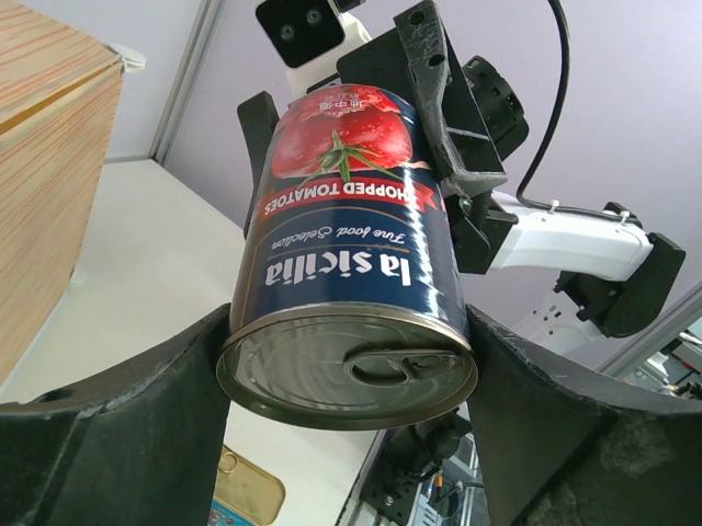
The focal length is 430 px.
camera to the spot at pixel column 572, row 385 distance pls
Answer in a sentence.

From where the picture was taken, the spot at pixel column 572, row 385 is about 0.078 metres away.

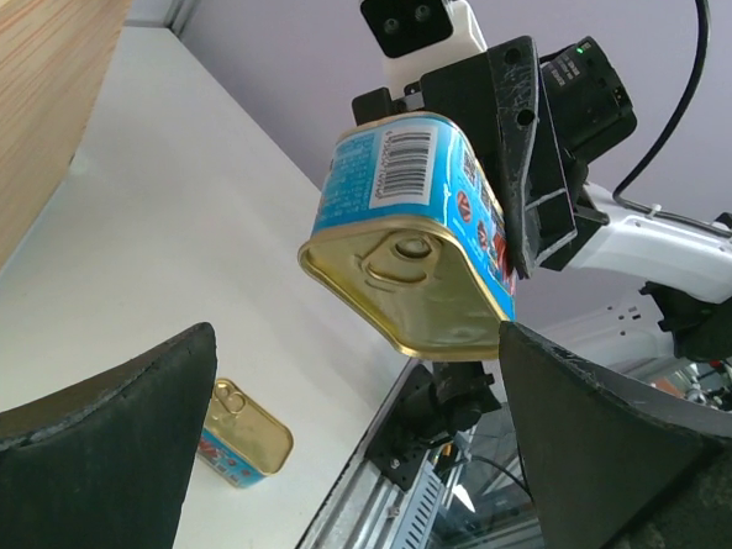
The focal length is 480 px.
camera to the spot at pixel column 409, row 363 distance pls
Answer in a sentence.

From where the picture was taken, the spot at pixel column 409, row 363 is about 0.738 metres away.

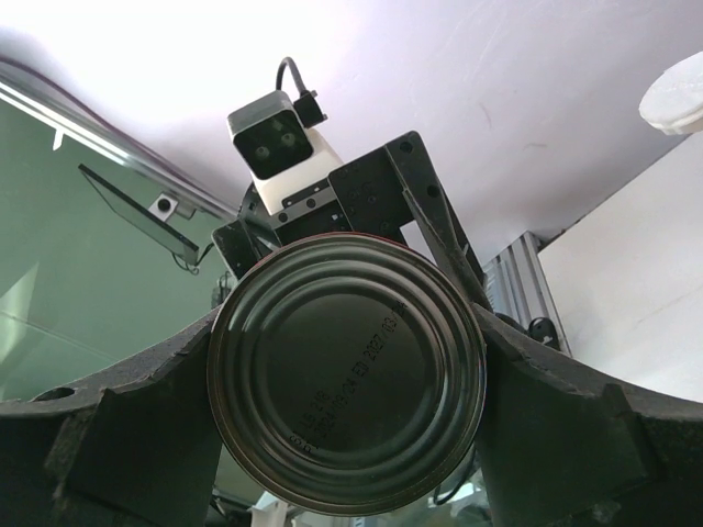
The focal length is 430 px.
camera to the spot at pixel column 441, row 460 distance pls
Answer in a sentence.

From where the picture was taken, the spot at pixel column 441, row 460 is about 0.103 metres away.

